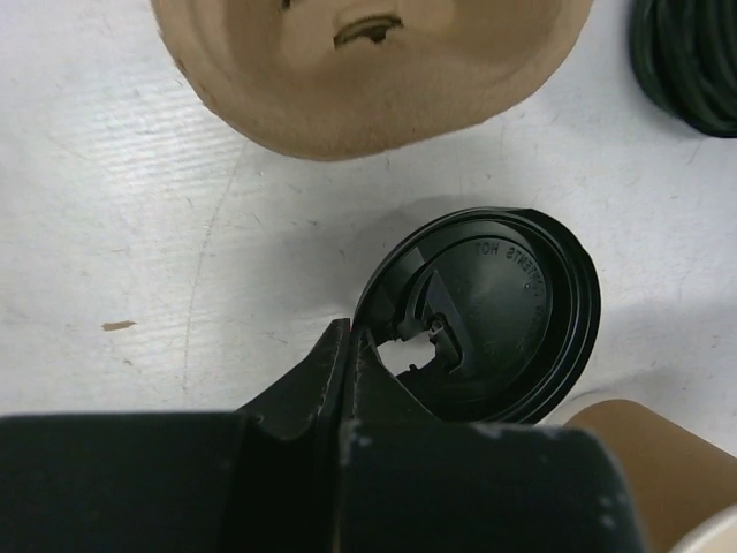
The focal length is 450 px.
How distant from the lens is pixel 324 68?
131mm

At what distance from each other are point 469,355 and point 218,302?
104 millimetres

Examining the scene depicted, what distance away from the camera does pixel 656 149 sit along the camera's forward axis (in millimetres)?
202

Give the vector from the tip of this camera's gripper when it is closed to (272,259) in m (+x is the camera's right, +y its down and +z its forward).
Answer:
(-0.034, -0.026, 0.038)

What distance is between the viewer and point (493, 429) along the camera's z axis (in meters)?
0.033

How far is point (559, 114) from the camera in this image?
0.621 ft

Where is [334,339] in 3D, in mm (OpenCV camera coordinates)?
(-9, 16, 125)

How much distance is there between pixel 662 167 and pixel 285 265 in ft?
0.578

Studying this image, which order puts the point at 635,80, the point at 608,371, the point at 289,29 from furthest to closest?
1. the point at 608,371
2. the point at 635,80
3. the point at 289,29

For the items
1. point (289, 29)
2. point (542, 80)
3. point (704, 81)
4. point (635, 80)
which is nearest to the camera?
point (542, 80)

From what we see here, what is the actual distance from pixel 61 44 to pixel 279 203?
9.0 cm

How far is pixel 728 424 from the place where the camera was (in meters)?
0.261

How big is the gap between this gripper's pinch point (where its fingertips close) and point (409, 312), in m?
0.024

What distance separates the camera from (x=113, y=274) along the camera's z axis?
17.8cm

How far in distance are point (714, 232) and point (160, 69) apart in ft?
0.844

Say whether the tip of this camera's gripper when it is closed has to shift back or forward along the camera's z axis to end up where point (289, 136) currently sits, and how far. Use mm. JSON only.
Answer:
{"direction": "back", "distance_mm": 44}

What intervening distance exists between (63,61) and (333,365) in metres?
0.145

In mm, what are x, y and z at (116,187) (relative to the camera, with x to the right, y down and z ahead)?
(-94, -35, 169)

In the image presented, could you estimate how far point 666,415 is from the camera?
25.1cm

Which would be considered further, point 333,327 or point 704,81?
point 704,81

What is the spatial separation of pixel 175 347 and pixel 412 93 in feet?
0.472

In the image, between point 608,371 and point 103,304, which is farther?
point 608,371

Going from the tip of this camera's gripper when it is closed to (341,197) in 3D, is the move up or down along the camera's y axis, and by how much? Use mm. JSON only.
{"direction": "up", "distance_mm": 51}

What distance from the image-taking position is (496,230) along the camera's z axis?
0.515ft

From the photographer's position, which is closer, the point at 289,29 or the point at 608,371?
the point at 289,29

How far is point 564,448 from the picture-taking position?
3.2 cm

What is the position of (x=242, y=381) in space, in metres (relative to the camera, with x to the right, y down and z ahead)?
(-0.055, 0.045, 0.201)
